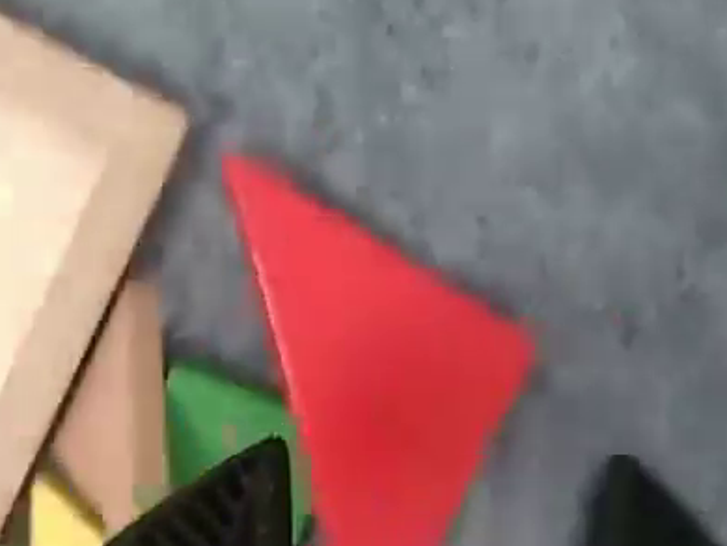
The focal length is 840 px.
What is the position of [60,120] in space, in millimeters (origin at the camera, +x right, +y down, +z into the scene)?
(-51, -26, 144)

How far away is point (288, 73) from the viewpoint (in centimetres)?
15.2

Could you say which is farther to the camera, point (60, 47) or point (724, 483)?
point (724, 483)

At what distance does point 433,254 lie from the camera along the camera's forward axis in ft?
0.533

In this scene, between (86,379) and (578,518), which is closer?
(86,379)

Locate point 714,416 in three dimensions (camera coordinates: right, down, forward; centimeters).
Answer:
(7.5, 3.1, 17.8)

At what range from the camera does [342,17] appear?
15.2cm

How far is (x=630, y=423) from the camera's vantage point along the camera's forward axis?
6.91 inches

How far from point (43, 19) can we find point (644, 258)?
4.69 inches

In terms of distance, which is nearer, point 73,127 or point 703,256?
point 73,127

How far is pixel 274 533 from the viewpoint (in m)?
0.115

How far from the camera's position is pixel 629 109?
0.163 meters

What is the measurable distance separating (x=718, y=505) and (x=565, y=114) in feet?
0.304

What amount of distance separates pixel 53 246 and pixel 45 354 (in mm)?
19

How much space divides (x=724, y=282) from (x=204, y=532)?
12.0 cm

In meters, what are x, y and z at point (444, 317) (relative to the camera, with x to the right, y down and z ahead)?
(0.015, 0.008, 0.158)

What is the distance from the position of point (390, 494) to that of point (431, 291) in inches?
1.62

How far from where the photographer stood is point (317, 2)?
0.496ft

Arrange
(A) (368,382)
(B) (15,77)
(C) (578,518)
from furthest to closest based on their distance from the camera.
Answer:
(C) (578,518) > (A) (368,382) > (B) (15,77)

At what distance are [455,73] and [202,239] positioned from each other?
0.055m

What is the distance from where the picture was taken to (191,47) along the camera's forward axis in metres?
0.149

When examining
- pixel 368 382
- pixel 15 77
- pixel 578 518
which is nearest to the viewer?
pixel 15 77

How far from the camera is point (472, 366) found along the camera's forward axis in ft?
0.527
